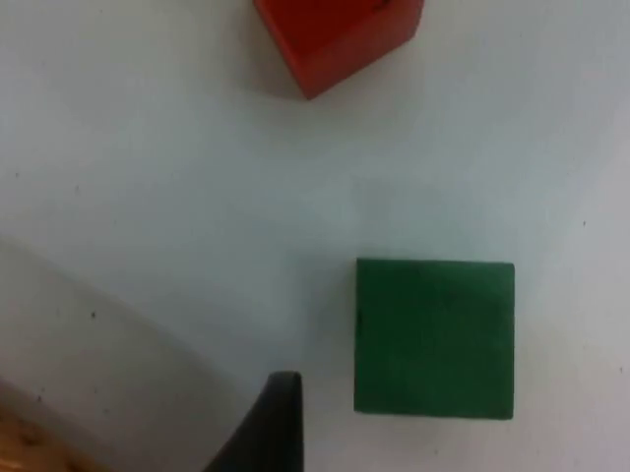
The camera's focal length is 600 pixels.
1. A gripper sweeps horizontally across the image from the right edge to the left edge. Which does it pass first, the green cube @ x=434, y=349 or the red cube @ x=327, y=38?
The green cube
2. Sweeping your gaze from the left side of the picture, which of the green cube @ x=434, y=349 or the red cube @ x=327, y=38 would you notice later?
The green cube
